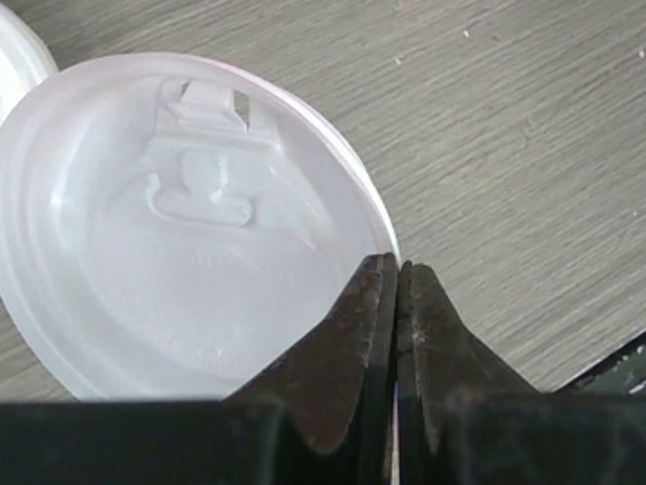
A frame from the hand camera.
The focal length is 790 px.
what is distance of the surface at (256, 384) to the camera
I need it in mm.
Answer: 87 millimeters
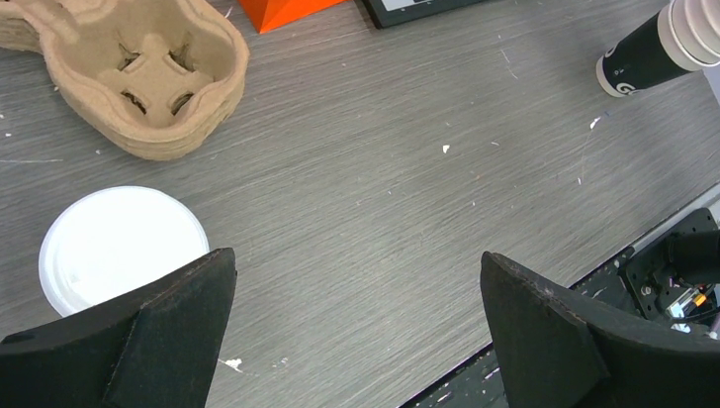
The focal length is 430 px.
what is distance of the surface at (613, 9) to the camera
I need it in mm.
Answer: 597 millimeters
